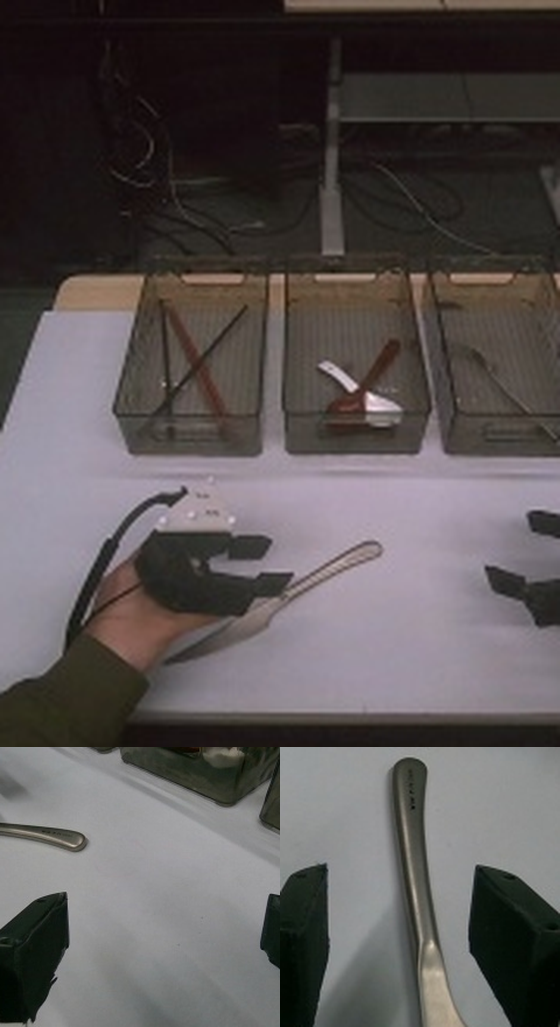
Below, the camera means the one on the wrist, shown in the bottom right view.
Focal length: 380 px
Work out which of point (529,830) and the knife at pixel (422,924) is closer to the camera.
the knife at pixel (422,924)
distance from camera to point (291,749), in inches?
7.1 inches
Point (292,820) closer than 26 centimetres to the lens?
yes
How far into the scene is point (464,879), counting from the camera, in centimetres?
16.9 centimetres
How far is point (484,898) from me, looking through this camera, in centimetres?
9.3 centimetres
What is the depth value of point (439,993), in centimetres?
13.5 centimetres
